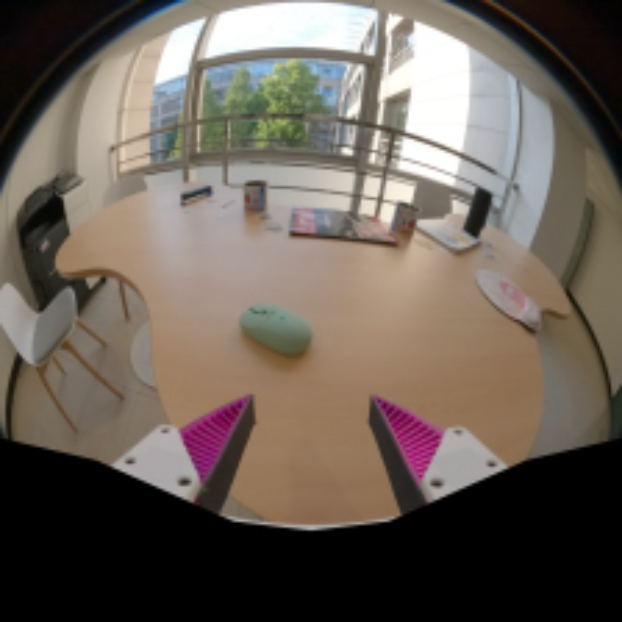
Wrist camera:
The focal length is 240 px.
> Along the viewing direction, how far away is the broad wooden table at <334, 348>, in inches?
12.5 inches
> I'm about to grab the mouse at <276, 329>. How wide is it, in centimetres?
5.4 centimetres
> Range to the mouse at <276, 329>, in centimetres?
30.0 centimetres
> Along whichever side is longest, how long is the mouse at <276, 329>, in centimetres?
10.1 centimetres
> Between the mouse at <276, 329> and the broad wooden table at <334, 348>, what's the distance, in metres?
0.081 metres
